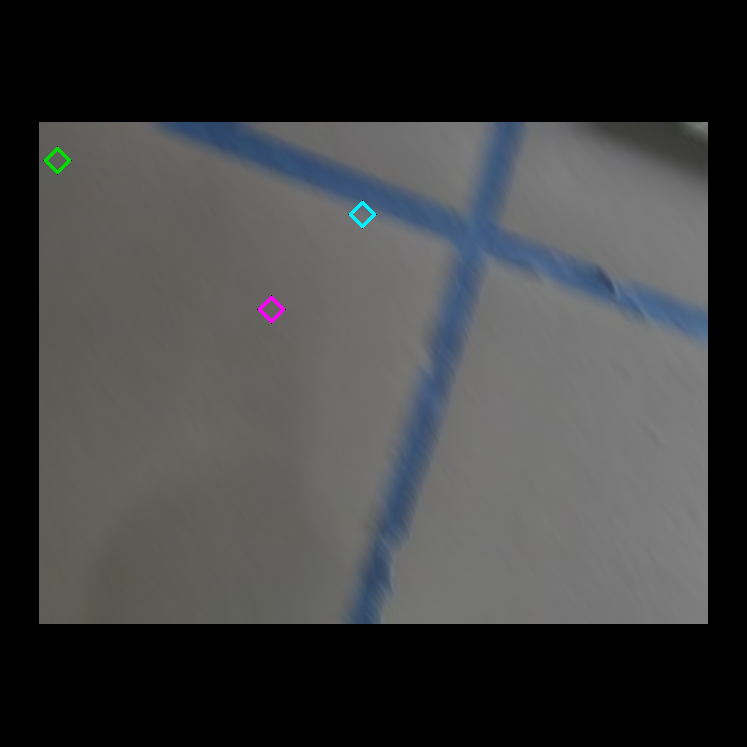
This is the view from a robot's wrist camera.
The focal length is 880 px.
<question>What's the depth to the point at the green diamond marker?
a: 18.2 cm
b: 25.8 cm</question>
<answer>b</answer>
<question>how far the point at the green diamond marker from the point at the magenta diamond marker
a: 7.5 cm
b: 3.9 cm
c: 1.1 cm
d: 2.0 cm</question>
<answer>a</answer>
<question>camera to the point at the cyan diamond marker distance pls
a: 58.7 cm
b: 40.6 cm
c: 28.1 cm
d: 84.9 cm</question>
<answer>c</answer>
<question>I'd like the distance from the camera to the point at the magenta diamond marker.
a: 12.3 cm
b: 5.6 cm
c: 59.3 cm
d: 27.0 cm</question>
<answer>d</answer>
